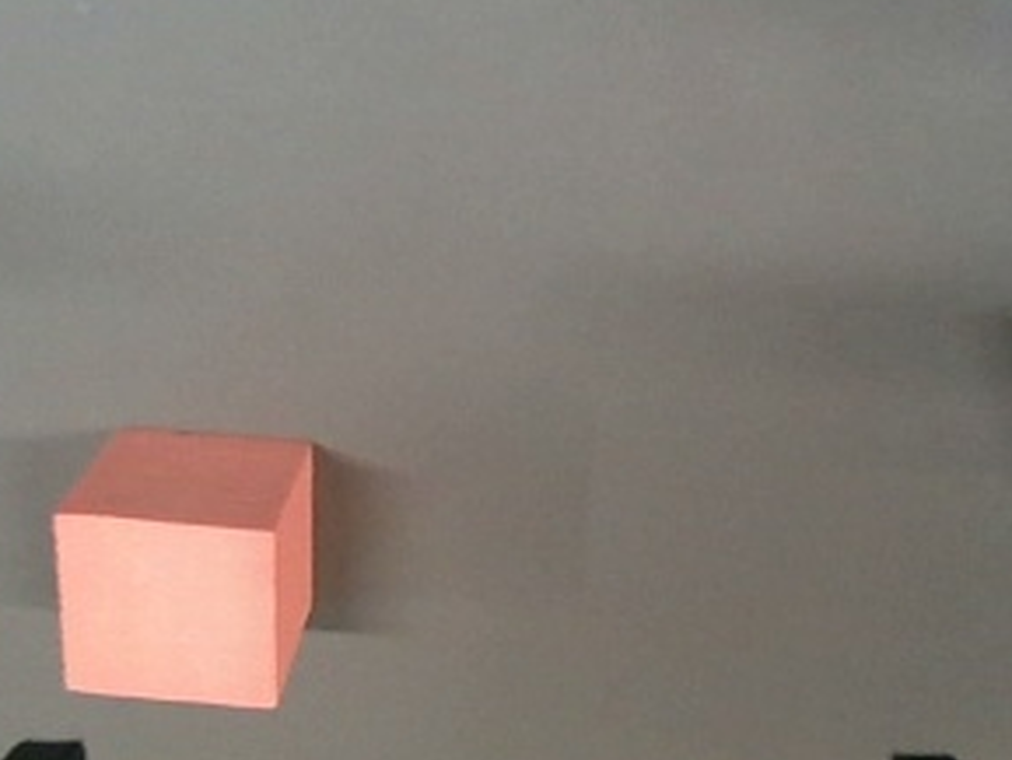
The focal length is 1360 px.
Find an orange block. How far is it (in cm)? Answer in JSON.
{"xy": [187, 530], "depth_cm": 38.0}
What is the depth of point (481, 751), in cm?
47.5
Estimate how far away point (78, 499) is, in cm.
38.8
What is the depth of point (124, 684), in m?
0.40
